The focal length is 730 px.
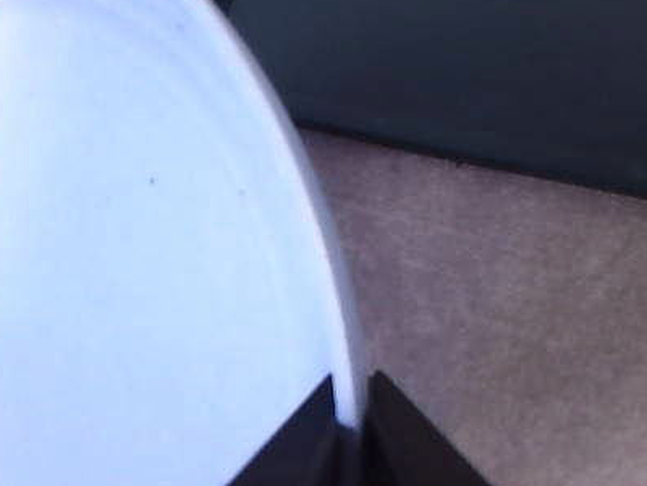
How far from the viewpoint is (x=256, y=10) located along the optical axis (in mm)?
366

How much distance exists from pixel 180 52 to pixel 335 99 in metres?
0.195

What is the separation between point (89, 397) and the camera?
172mm

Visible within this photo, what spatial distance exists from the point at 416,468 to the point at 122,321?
0.317ft

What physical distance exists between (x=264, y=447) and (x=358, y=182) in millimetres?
234

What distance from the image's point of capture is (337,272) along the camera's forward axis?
0.353ft

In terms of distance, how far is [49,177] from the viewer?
173 millimetres

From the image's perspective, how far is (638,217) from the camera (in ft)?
0.897

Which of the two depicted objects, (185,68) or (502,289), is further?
(502,289)

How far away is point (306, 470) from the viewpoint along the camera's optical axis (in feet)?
0.289

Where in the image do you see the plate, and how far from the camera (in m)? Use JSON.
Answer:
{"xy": [63, 237], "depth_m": 0.173}

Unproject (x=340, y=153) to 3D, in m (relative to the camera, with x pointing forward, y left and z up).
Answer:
(0.329, -0.008, 0.041)

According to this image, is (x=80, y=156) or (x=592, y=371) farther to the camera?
(x=592, y=371)

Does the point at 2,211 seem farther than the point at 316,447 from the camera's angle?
Yes

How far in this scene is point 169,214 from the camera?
0.510 feet

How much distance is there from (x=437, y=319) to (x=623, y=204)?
8.4cm

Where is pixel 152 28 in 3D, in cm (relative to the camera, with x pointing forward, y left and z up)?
(14.6, 3.4, 4.3)

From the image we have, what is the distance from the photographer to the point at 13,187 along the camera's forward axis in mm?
180
